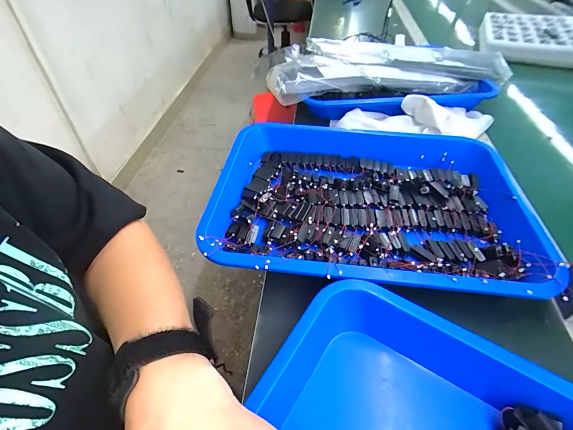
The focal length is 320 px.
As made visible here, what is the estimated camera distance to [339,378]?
27.4 centimetres

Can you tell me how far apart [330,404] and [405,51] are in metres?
0.621

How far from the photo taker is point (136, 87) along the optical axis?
1.564m

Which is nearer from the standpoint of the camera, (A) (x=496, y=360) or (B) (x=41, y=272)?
(B) (x=41, y=272)

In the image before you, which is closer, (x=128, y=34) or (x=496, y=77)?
(x=496, y=77)

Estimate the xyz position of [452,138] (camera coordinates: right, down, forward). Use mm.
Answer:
(243, -112, 461)

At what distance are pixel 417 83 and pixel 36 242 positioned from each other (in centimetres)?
60.5

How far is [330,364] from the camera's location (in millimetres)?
280

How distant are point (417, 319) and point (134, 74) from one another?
171.0 centimetres

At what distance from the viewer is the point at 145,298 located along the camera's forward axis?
9.62 inches

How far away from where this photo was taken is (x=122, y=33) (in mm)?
1420

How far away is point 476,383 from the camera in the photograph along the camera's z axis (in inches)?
10.23

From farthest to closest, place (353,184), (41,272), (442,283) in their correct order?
1. (353,184)
2. (442,283)
3. (41,272)

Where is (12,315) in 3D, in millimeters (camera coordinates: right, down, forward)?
(-146, 53, 168)

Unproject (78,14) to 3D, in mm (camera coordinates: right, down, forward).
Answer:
(-827, -797, 1252)

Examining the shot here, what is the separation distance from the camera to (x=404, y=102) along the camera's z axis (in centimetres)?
54.3

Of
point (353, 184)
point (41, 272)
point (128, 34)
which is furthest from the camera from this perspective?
point (128, 34)

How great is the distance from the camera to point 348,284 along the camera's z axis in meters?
0.290

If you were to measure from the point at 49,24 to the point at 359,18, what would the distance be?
1173mm

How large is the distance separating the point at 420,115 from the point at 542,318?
1.170 feet

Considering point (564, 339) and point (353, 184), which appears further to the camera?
point (353, 184)

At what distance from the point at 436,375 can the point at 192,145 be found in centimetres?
161.0

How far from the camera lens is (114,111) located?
1.412 meters
